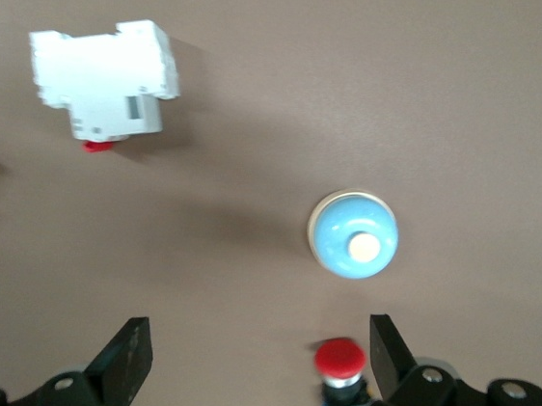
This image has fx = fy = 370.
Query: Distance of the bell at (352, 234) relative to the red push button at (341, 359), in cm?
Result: 9.9 cm
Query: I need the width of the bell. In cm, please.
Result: 6.1 cm
